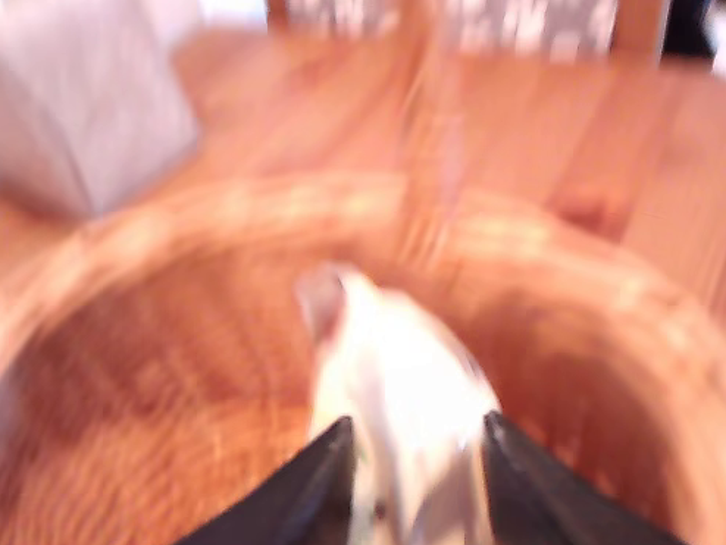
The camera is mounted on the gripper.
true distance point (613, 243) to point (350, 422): 32.6 cm
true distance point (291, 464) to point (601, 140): 44.9 cm
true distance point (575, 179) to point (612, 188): 2.6 cm
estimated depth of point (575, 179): 46.4 cm
